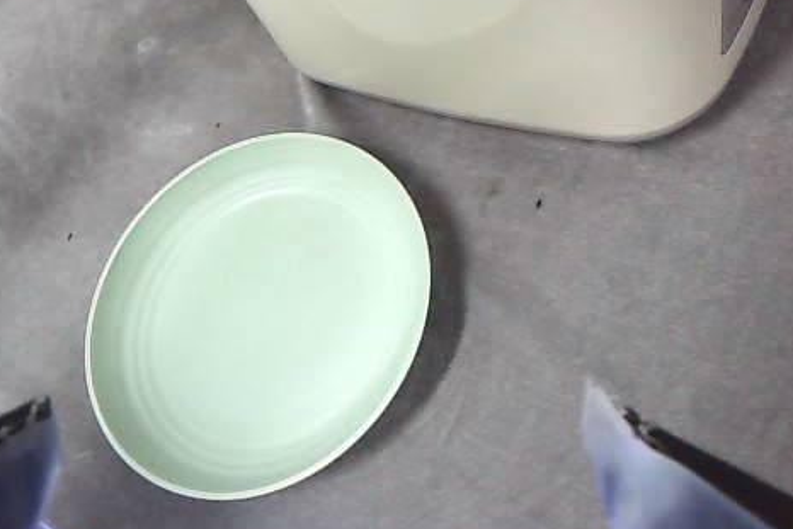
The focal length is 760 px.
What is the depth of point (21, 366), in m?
0.47
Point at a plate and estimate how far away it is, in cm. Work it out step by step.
Pixel: (259, 310)
Edges: (142, 476), (374, 156)
Span in the image = √((374 − 142)² + (476 − 156)²) = 395 px
Physical span ≈ 19.8 cm
Distance = focal length × physical span / span in the image = 760 × 19.8 / 395 = 38.1 cm
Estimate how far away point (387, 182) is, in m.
0.39
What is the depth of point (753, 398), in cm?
30.8
